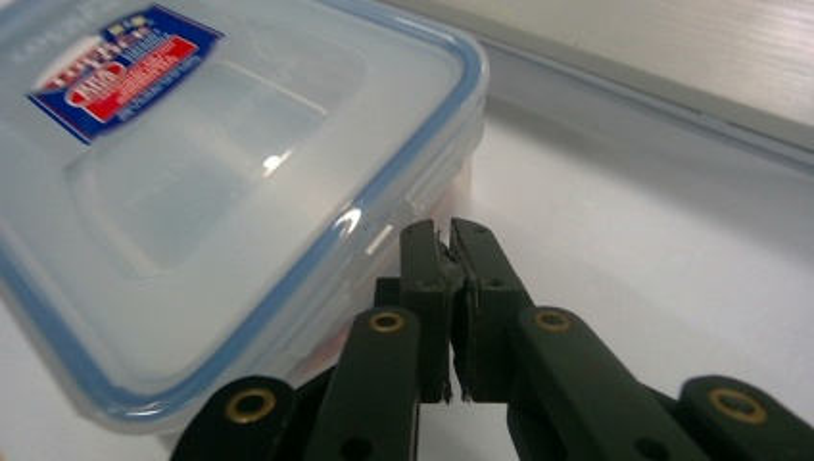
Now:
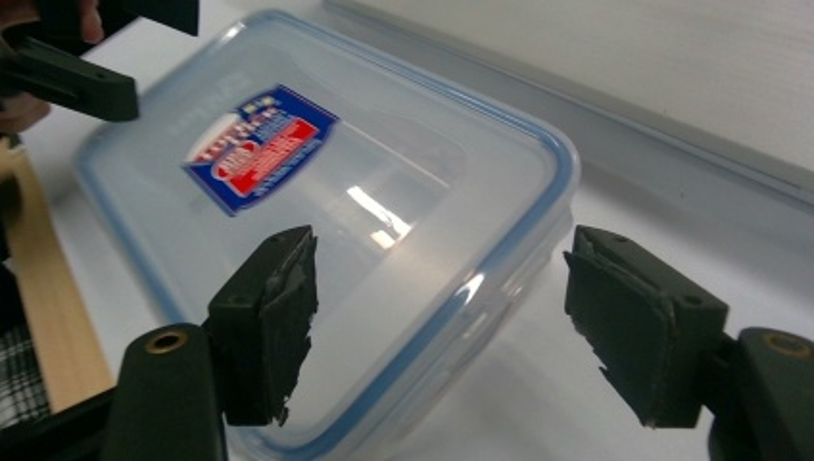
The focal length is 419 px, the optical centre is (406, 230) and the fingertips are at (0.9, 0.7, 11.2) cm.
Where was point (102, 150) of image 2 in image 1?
out of view
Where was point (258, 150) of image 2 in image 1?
[124, 72]
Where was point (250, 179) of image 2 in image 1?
[113, 102]
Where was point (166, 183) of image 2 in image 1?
[5, 116]
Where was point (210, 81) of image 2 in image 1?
[68, 5]
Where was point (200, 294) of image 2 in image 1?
[45, 238]
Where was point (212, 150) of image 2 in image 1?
[66, 75]
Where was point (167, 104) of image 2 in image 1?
[13, 32]
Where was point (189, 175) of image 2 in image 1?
[35, 104]
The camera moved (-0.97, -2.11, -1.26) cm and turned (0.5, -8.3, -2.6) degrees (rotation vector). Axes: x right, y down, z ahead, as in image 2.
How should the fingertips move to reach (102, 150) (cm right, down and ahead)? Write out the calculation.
In image 1: out of view, so can't triangulate
Estimated depth ≈ 17.6 cm
Right of the camera = (x - centre x) × depth / focal length = (102 - 406) × 17.6 / 419 = -12.8 cm
Down from the camera = (y - centre y) × depth / focal length = (150 - 230) × 17.6 / 419 = -3.4 cm
From the fingertips = (right, down, depth) - fingertips = (-12.8, -3.4, 17.6) - (0.9, 0.7, 11.2) = (-13.7, -4.1, 6.4) cm
Between the fingers? no
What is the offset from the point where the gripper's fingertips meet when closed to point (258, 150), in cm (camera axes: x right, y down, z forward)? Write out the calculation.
In image 1: (124, 72)
Lens distortion: small
With the camera's turn undone = (124, 72) rotated by (-0.5, 8.3, 2.6) degrees = (212, 78)
Disparity in y = 78 - 150 = -72 px
Pixels from centre = 78 - 230 = -152 px
Depth = (focal length × move down - pixels from centre × move ahead) / disparity = (419 × (-2.11) - (-152) × (-1.26)) / (-72) = (-884.09 - 191.52) / (-72) = -1075.61 / (-72) = 14.9 cm
Right of the camera = (x - centre x) × depth / focal length = (258 - 406) × 14.9 / 419 = -5.3 cm
Down from the camera = (y - centre y) × depth / focal length = (150 - 230) × 14.9 / 419 = -2.8 cm
From the fingertips = (right, down, depth) - fingertips = (-5.3, -2.8, 14.9) - (0.9, 0.7, 11.2) = (-6.2, -3.5, 3.7) cm
Between the fingers? no
